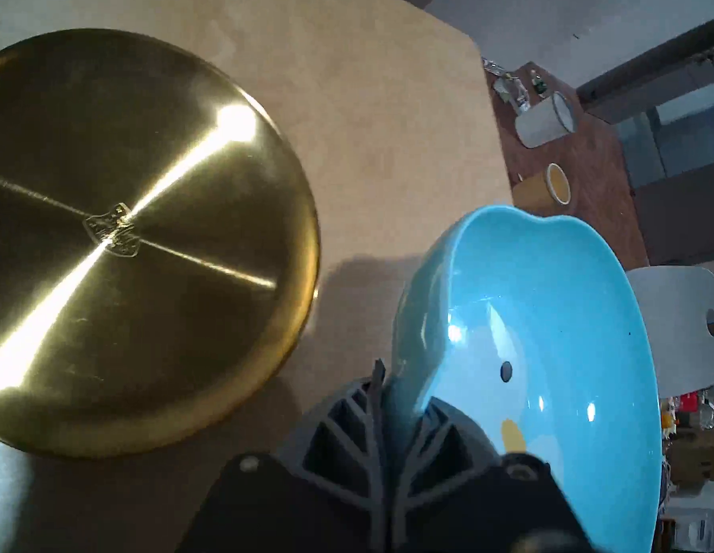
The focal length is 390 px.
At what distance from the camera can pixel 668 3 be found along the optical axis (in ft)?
6.09

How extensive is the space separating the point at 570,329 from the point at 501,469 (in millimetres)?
167

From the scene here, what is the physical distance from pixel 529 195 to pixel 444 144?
1.62 metres

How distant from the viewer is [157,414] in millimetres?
192

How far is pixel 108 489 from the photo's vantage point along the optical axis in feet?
0.59

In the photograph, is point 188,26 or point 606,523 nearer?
point 606,523

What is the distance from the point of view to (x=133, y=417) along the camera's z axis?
0.19 metres

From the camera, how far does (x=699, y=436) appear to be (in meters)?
2.35

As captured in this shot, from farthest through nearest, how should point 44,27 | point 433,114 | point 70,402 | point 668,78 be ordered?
1. point 668,78
2. point 433,114
3. point 44,27
4. point 70,402

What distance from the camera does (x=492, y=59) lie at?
2074 millimetres

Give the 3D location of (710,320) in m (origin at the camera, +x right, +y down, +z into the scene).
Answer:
(1.154, 0.145, 1.062)

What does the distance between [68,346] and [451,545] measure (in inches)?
7.85

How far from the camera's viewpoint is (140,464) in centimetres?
19.1

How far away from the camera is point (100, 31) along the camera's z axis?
0.648 ft

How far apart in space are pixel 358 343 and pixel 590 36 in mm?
2935

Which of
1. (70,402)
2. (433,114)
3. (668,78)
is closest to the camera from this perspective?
(70,402)

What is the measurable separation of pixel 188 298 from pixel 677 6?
3.17 meters

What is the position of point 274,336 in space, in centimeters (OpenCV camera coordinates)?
(-5.0, 3.5, 23.3)

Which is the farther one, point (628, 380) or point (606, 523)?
point (628, 380)

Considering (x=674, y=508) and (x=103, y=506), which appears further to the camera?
(x=674, y=508)

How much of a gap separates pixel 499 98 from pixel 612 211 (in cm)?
150.0

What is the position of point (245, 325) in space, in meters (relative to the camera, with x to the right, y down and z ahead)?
(-0.066, 0.028, 0.231)

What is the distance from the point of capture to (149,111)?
21.7 centimetres
